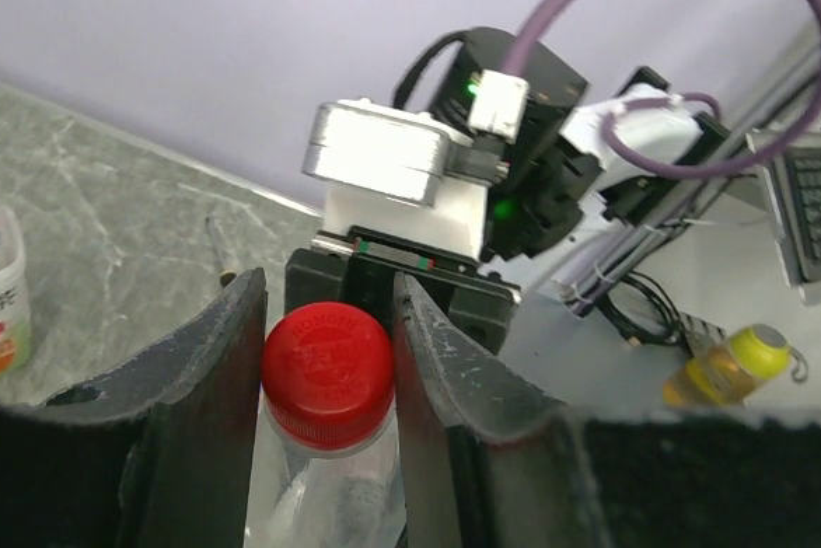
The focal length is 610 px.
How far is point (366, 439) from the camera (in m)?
0.137
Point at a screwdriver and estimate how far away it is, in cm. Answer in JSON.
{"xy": [209, 224], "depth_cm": 80.0}
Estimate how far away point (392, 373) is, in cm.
13.6
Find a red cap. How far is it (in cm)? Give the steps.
Pixel: (328, 351)
Edge pixels: (327, 302), (327, 449)
Apparent size = 449 - 302 = 147 px
Actual size: about 3.2 cm
Depth = focal length * actual size / apparent size = 610 * 3.2 / 147 = 13.3 cm
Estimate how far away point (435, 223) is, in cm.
21.8
